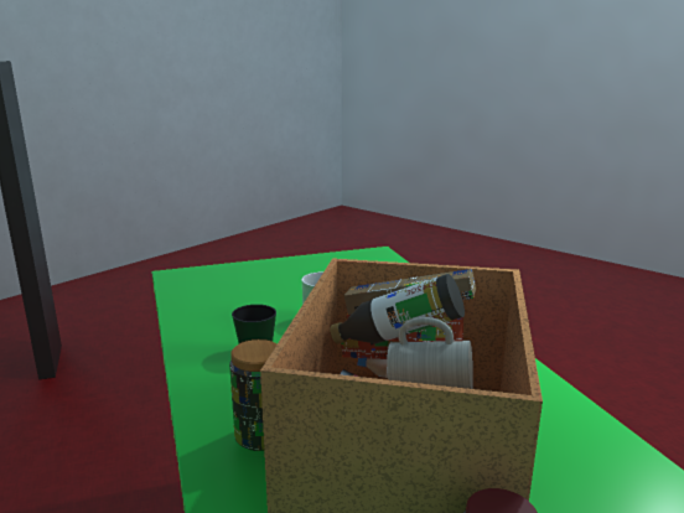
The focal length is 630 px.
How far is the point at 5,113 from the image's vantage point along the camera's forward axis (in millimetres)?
2201

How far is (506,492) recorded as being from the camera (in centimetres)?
67.5

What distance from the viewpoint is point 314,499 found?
74.9cm

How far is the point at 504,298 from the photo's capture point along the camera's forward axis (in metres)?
1.033

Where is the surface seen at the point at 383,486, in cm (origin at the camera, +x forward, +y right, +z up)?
(72.3, 4.8, -26.6)

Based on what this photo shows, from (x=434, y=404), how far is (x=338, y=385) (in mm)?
104

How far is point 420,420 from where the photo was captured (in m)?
0.686

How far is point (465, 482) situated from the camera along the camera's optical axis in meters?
0.700

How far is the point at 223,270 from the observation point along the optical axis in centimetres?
166.4

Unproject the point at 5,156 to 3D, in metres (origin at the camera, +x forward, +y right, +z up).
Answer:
(2.241, -1.226, 0.363)

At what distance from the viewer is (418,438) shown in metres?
0.693

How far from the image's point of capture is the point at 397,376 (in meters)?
0.841

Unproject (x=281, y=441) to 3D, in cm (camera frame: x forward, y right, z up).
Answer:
(73.1, -7.1, -21.9)

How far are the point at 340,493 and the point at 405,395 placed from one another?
0.525 feet
